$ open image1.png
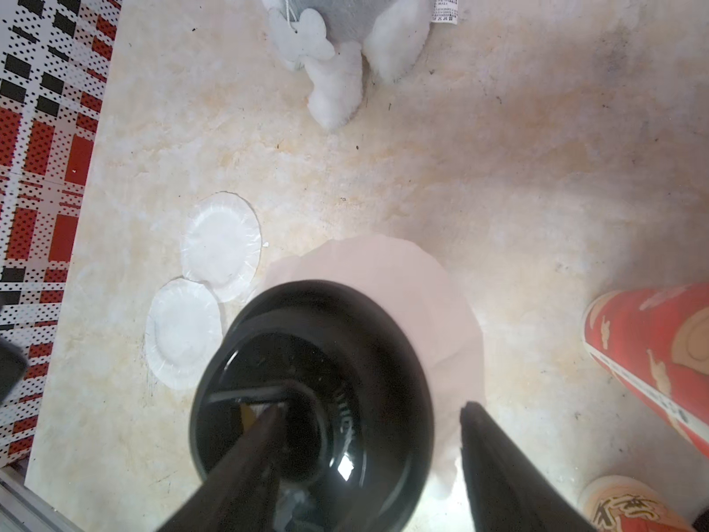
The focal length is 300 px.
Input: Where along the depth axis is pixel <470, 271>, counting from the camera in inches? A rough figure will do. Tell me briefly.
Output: Around 10 inches.
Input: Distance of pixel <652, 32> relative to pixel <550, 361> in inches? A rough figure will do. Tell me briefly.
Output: Somewhere around 10 inches.
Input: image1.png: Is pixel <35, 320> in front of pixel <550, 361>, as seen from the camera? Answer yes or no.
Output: no
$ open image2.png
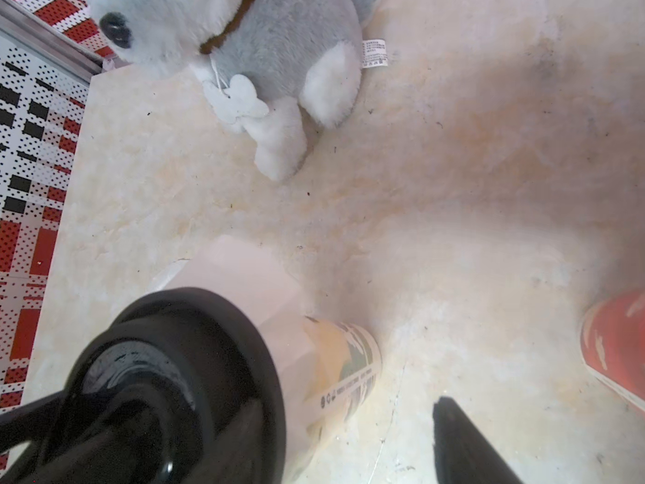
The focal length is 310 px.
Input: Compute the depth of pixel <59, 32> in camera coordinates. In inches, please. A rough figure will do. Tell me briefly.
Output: About 20 inches from the camera.
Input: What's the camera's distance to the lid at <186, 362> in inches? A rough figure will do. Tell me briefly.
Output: Around 4 inches.
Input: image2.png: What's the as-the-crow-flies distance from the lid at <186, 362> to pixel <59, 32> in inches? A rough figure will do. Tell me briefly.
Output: Somewhere around 25 inches.
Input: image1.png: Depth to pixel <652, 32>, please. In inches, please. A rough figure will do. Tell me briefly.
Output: Approximately 9 inches.
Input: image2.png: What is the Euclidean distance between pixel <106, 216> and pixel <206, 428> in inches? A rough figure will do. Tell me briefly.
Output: 17 inches
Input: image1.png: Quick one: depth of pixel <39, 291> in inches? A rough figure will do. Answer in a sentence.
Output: I'd say 18 inches.
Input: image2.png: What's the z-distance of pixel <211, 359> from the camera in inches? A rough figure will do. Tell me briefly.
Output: 4 inches or so.
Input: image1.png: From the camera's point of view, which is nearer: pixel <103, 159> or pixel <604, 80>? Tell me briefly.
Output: Should be pixel <604, 80>.
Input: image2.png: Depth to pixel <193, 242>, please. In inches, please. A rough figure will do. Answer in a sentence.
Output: It's about 14 inches away.
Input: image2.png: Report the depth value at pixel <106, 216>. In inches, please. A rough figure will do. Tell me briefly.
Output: Around 17 inches.
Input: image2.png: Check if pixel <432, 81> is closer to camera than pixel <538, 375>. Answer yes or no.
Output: no
